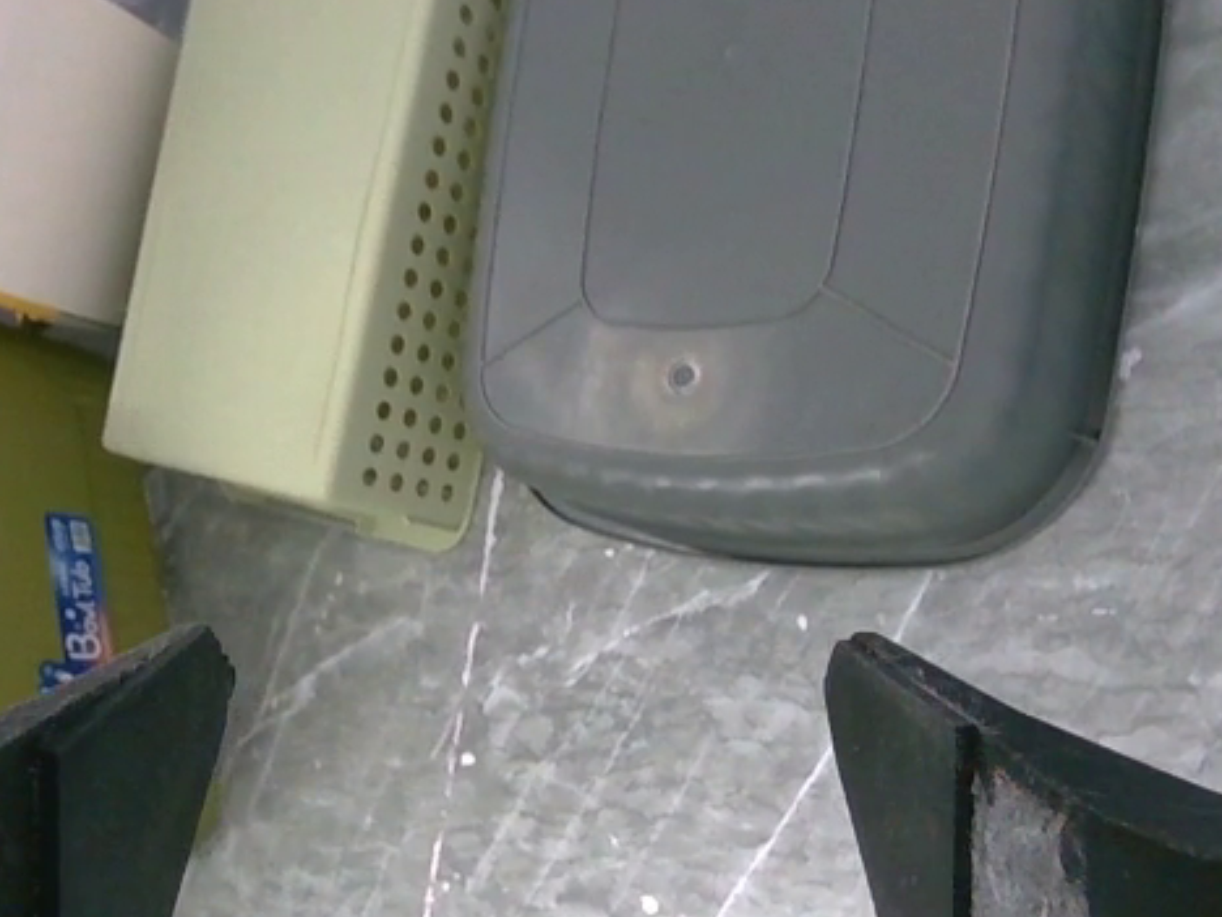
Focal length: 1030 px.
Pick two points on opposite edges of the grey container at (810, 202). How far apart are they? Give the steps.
Actual span ≈ 24.0 cm
Edge pixels: (489, 176), (1132, 249)
Span in the image = √((1132 − 489)² + (249 − 176)²) = 647 px
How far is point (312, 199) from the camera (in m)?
0.463
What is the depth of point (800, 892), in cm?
37.6
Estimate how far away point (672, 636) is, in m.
0.422
